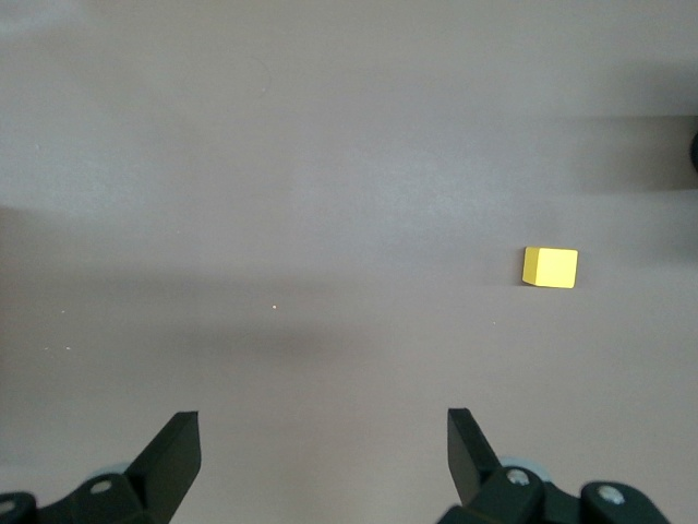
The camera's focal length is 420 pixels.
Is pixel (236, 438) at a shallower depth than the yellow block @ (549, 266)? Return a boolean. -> false
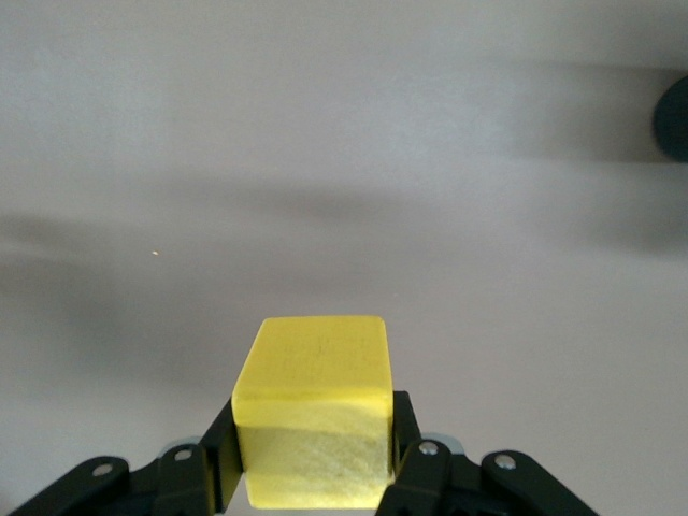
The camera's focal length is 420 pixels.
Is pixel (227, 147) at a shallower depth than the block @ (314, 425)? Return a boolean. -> false
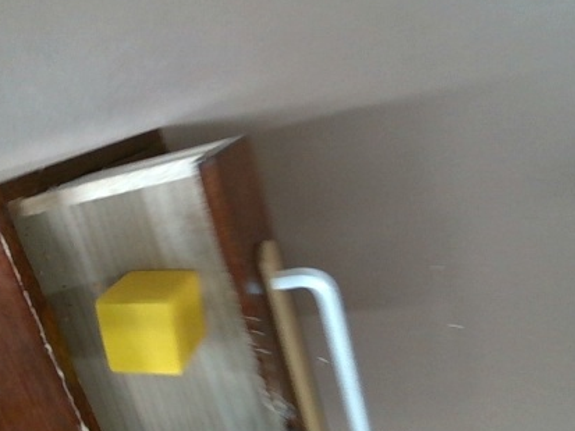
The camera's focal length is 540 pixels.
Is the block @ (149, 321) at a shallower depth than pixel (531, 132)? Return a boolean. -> true
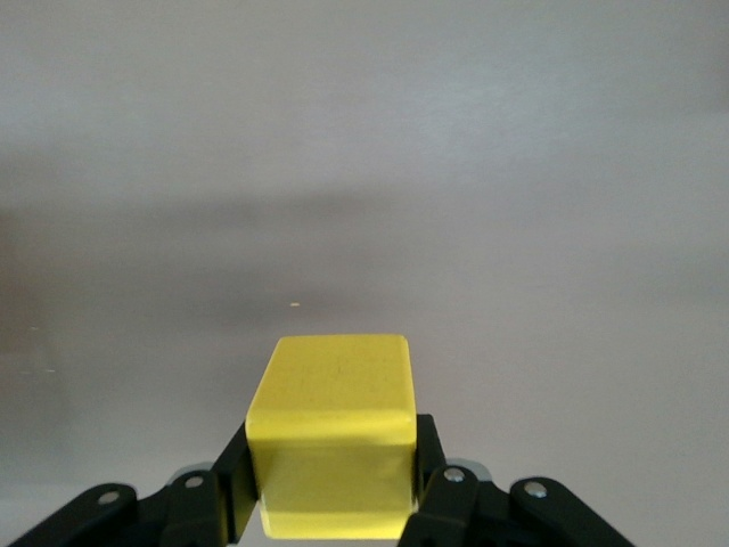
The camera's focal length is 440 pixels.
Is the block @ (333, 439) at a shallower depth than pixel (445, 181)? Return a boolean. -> true
